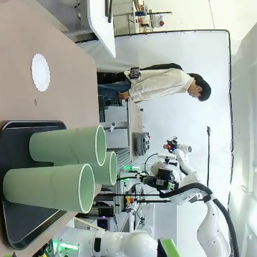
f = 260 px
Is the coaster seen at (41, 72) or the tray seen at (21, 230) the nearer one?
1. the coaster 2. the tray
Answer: 2.
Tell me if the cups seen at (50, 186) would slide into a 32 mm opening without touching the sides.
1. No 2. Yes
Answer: 1.
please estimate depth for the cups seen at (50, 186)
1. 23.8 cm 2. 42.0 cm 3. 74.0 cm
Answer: 2.
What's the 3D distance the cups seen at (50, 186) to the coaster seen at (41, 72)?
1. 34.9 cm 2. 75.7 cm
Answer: 1.
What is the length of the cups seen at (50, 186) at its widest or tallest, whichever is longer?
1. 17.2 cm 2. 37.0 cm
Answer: 1.
